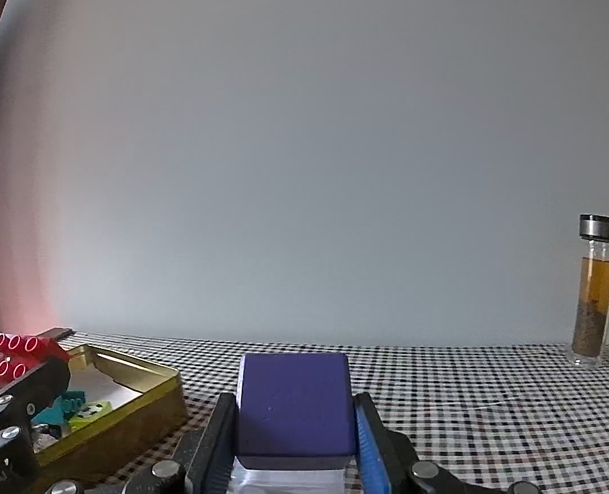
Could you check if pixel (x=575, y=251) is closer to the camera than 7 in? Yes or no?
No.
Is the camera closer to pixel (x=398, y=460) than to pixel (x=9, y=234)? Yes or no?
Yes.
What's the z-distance of pixel (x=257, y=488) from the camera?
7.3 in.
what depth is pixel (x=425, y=303) at
19.4 in.
